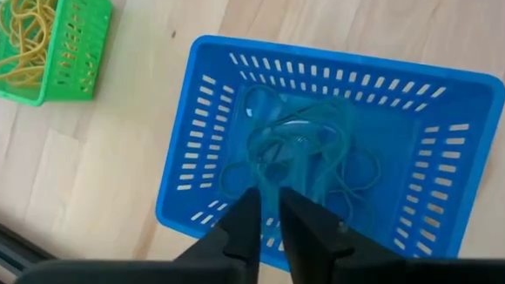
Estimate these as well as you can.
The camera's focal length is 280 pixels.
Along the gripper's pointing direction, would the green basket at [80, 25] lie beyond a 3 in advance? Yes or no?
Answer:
yes
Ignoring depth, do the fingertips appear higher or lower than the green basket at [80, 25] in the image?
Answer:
The fingertips are lower in the image.
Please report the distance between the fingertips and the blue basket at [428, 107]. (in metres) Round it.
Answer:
Looks like 0.12 m.
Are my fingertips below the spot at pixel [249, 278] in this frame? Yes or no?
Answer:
No.
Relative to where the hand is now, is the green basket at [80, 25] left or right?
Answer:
My answer: left.
